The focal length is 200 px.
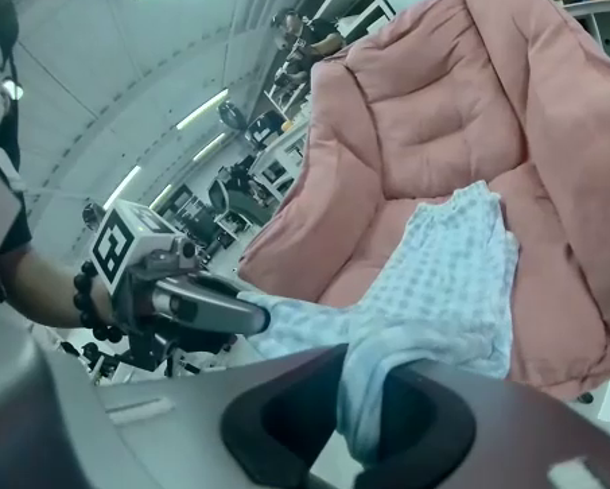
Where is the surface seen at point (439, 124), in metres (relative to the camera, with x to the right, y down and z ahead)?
(0.319, -0.306, 0.389)

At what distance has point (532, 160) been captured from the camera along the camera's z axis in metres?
0.202

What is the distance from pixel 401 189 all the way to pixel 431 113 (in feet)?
0.704

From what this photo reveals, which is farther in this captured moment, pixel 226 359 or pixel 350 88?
pixel 226 359

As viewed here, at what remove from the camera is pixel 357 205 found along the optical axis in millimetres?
433

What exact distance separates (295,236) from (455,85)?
1.669 feet

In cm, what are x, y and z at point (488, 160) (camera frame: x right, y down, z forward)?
(37.1, -18.1, 29.7)

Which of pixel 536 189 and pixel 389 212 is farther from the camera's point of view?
pixel 389 212

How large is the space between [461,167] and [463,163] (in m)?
0.011

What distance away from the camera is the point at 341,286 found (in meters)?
0.345

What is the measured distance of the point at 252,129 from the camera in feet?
4.400

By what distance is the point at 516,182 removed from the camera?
0.726 ft

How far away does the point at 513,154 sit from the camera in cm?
24.0

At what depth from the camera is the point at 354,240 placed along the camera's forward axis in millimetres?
399

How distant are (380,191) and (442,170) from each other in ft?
0.546

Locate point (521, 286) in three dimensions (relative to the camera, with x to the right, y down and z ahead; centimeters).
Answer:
(23.4, 4.8, 14.2)

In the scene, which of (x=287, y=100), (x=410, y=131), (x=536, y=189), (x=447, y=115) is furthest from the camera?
(x=287, y=100)

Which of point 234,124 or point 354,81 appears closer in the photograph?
point 354,81

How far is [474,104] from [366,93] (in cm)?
31.3

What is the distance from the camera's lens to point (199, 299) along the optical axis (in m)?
0.159

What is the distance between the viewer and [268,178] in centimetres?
180.2

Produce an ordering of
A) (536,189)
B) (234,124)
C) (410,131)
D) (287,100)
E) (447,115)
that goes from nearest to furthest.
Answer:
(536,189)
(447,115)
(410,131)
(234,124)
(287,100)

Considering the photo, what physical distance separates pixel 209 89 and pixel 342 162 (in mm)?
4828
